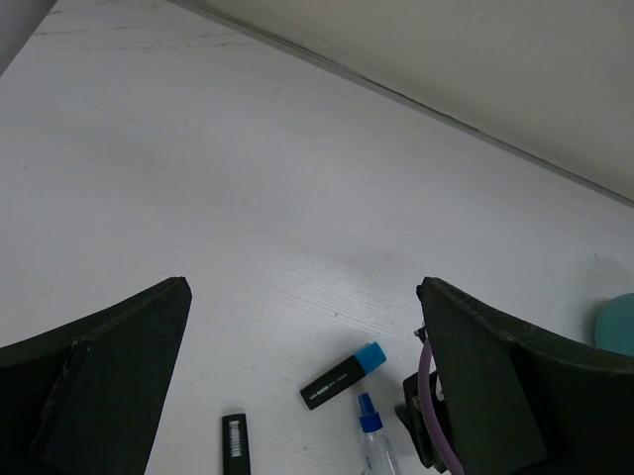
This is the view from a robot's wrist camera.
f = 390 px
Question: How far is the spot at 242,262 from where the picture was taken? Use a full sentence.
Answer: The distance from the camera to the spot at 242,262 is 17.7 inches.

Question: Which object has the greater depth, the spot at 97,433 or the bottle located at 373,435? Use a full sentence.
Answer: Depth comparison of the spot at 97,433 and the bottle located at 373,435: the farther is the bottle located at 373,435.

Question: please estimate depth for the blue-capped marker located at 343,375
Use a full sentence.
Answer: The camera is separated from the blue-capped marker located at 343,375 by 16.9 inches.

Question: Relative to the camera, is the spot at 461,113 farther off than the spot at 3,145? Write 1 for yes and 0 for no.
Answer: 1

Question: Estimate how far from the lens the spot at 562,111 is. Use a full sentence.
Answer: Along the camera's viewing axis, the spot at 562,111 is 21.4 inches out.

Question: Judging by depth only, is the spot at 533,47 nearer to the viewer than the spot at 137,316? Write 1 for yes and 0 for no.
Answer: 0

